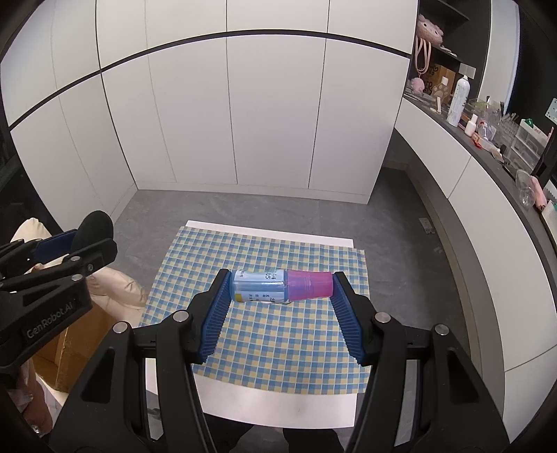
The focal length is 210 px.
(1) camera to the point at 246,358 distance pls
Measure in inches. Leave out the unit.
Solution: 16.0
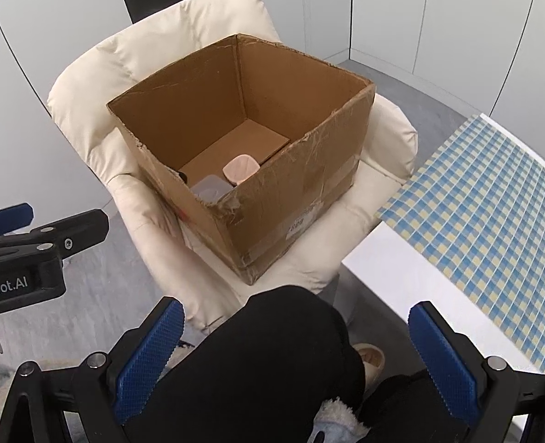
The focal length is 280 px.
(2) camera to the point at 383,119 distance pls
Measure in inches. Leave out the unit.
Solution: 17.8
